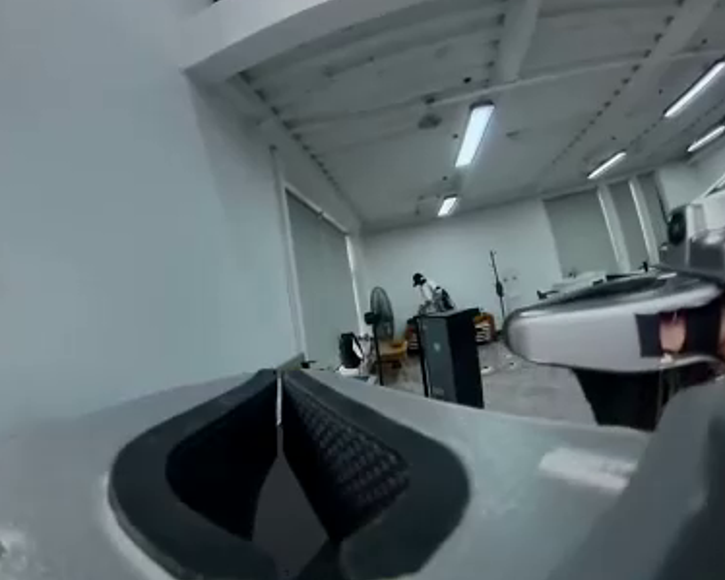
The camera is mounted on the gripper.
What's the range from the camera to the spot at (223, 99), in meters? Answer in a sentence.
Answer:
Along the camera's viewing axis, the spot at (223, 99) is 1.479 meters out.
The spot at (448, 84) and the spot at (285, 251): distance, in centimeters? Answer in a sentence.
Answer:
In the real scene, the spot at (448, 84) and the spot at (285, 251) are separated by 197.2 centimeters, point to point.
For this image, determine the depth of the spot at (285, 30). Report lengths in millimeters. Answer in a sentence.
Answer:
Looking through the camera, the spot at (285, 30) is about 1041 millimeters away.
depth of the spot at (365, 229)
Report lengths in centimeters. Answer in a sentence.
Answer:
In camera coordinates, the spot at (365, 229) has a depth of 537.5 centimeters.
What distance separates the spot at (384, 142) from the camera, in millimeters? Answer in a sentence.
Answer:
The z-distance from the camera to the spot at (384, 142) is 2957 millimeters.
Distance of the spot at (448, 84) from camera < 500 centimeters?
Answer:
Yes
